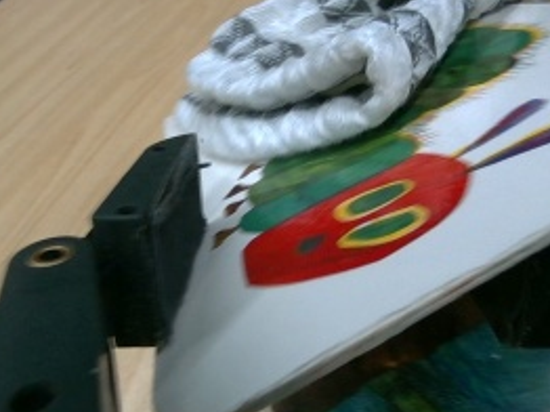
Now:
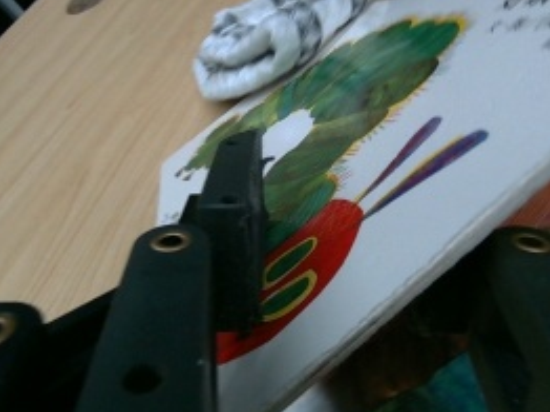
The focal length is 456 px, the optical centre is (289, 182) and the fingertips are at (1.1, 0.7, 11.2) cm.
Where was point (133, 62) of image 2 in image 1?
[140, 30]
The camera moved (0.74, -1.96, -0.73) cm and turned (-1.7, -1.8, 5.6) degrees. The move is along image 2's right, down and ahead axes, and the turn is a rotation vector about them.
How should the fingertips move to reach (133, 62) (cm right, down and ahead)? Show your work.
In image 1: (140, 30)
Lens distortion: small
Without the rotation = (140, 30) rotated by (1.7, 1.8, -5.6) degrees = (140, 31)
Parallax in y = 31 − 62 = -31 px
Pixels from centre = 31 − 182 = -151 px
Depth = (focal length × move down − pixels from centre × move ahead) ÷ parallax = (456 × (-1.96) − (-151) × (-0.73)) ÷ (-31) = (-893.76 − 110.23) ÷ (-31) = -1003.99 ÷ (-31) = 32.4 cm
Right of the camera = (x − centre x) × depth ÷ focal length = (133 − 289) × 32.4 ÷ 456 = -11.1 cm
Down from the camera = (y − centre y) × depth ÷ focal length = (62 − 182) × 32.4 ÷ 456 = -8.5 cm
From the fingertips = (right, down, depth) − fingertips = (-11.1, -8.5, 32.4) − (1.1, 0.7, 11.2) = (-12.2, -9.2, 21.2) cm
Between the fingers? no
